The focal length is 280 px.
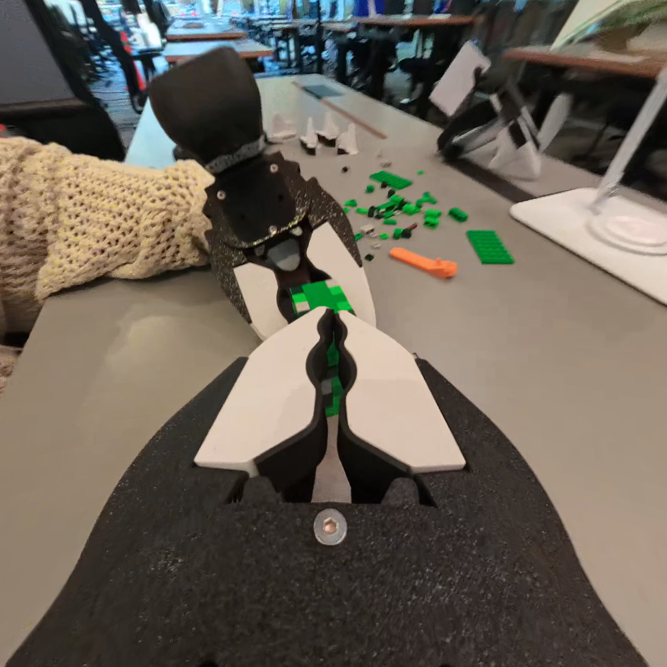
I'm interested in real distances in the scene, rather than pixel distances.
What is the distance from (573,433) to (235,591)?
0.22 m

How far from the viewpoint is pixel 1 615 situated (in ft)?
0.43

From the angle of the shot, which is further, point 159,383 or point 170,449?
point 159,383

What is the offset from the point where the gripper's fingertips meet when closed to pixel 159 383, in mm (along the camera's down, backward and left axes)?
(47, -70, 133)

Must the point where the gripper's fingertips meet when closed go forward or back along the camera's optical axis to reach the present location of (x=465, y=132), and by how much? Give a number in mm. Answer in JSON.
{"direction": "forward", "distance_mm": 329}

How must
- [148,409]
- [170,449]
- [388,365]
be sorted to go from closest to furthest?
1. [170,449]
2. [388,365]
3. [148,409]

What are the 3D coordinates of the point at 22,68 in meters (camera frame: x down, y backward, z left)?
(-0.448, -0.473, 0.526)

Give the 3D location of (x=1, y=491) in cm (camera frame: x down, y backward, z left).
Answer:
(9.3, -16.6, 19.7)

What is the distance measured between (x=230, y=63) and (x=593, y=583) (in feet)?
0.93

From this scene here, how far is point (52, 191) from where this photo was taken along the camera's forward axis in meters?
0.26

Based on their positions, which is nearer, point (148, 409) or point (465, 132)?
point (148, 409)

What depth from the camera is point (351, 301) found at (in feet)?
0.65

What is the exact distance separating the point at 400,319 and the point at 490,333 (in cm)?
7.6

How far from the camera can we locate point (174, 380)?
0.702 feet

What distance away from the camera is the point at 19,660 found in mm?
39

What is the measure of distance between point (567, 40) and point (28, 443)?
0.58 meters

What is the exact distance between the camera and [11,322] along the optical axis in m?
0.28

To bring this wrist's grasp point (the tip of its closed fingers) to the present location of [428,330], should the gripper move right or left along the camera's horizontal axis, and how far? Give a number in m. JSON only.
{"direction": "right", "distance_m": 0.082}

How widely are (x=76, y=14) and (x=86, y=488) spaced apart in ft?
19.97

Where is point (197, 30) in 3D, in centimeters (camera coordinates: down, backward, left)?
(-297.4, -274.3, 133.3)

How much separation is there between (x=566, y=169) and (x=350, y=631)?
65.5 cm

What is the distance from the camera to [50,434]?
188 mm

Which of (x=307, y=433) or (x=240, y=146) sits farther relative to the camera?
(x=240, y=146)

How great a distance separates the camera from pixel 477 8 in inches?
98.68

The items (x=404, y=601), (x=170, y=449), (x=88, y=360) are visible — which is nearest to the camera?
(x=404, y=601)

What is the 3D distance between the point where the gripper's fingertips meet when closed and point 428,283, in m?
0.17

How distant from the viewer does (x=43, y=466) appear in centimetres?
17.5
